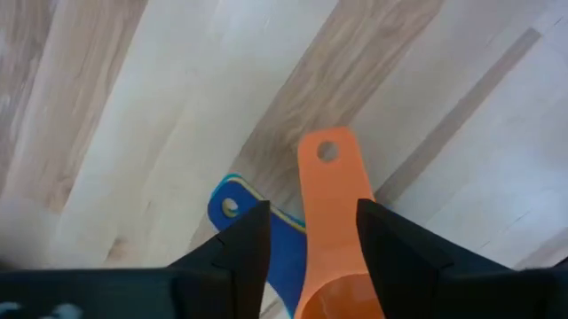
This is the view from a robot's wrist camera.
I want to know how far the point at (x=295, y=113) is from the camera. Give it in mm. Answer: 173
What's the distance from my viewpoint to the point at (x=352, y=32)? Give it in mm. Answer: 155
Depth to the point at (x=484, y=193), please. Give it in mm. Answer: 188
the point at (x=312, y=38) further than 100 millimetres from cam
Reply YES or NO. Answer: YES.
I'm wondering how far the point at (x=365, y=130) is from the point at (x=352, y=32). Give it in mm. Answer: 56
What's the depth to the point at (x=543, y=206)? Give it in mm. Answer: 189
